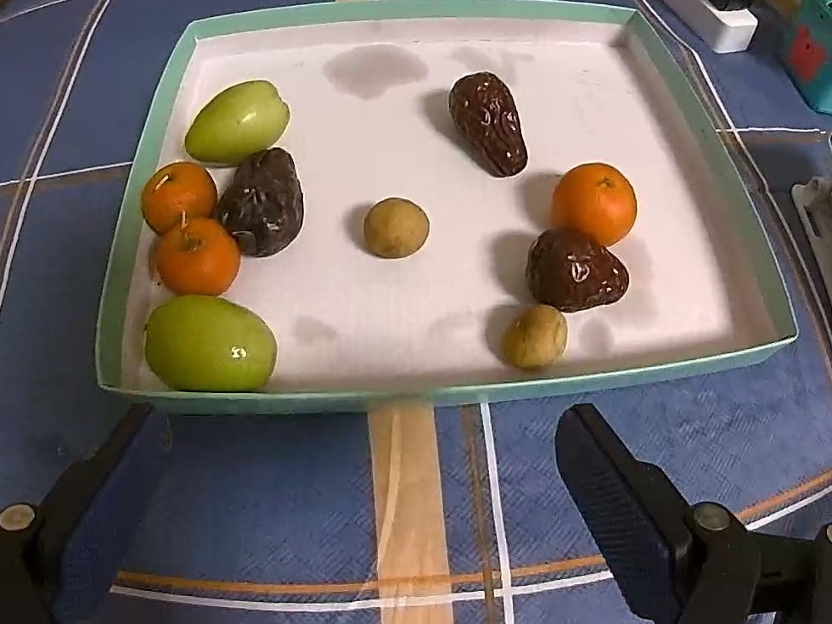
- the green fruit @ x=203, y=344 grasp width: 1.4 inches.
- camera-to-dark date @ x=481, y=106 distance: 9.3 inches.
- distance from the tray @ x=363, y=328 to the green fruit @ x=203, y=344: 2.6 inches.
